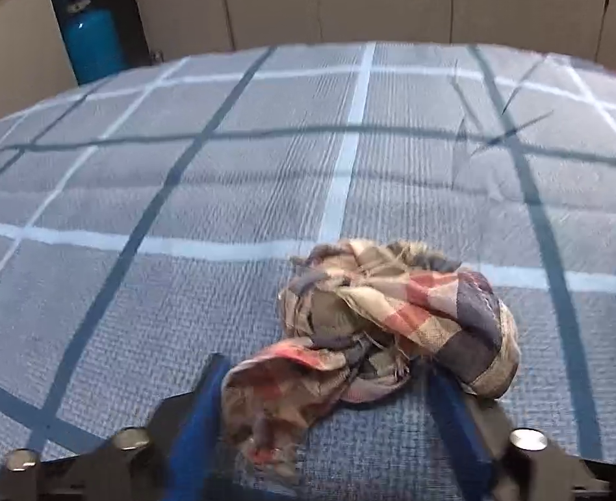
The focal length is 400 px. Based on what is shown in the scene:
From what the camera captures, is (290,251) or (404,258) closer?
(404,258)

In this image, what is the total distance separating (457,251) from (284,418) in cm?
10.6

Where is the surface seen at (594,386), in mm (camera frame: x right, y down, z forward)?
(107, 51, 116)

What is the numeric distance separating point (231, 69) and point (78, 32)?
4.791 ft

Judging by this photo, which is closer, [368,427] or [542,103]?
[368,427]

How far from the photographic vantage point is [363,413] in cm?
12.4

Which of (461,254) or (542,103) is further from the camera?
(542,103)

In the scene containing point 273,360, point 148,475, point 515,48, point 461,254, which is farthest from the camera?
point 515,48

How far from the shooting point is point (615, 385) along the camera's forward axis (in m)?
0.114

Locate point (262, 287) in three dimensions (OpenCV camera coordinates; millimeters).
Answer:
(-19, 15, 167)

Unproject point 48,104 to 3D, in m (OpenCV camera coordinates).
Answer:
(-0.328, -0.185, 0.403)

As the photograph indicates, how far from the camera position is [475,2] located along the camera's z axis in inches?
34.54

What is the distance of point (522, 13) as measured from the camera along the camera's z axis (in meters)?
0.829

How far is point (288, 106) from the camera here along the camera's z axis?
28.3 cm

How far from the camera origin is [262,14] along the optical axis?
1.231 metres

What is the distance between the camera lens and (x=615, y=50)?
73.5 cm

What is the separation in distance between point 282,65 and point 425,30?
0.900 meters

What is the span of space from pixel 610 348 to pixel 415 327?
10.0cm

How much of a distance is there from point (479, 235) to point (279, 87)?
214 millimetres

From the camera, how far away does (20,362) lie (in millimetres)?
152

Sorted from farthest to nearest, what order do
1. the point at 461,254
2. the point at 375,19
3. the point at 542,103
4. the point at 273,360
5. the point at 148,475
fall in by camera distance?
the point at 375,19, the point at 542,103, the point at 461,254, the point at 273,360, the point at 148,475

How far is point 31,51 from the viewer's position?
3.444 ft

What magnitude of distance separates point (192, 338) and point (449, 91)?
24.9 cm
